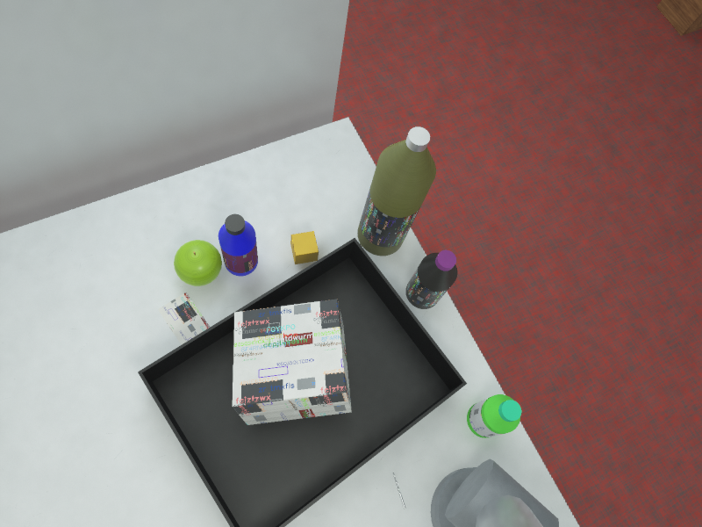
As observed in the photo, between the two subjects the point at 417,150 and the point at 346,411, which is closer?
the point at 417,150

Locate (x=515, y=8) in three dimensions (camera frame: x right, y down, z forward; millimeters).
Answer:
(685, -1061, 2298)

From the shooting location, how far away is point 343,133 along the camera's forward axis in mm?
1105

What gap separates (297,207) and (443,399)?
43.4 cm

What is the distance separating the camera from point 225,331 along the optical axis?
0.901 meters

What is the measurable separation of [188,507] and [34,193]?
0.626 m

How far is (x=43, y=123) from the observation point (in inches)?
34.51

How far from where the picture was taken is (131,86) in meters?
0.892

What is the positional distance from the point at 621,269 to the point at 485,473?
4.555 ft

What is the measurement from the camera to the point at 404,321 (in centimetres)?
93.5

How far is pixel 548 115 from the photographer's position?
2.103m

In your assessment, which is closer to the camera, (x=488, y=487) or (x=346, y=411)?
(x=488, y=487)

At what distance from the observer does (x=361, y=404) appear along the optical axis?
0.904 m

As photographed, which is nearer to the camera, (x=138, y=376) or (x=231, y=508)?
(x=231, y=508)

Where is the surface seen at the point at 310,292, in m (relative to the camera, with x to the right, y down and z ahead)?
(-0.071, 0.051, 0.967)

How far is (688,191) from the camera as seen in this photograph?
2044mm

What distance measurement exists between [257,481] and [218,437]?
0.294 ft

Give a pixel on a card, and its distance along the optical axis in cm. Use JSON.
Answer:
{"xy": [183, 318], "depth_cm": 92.6}
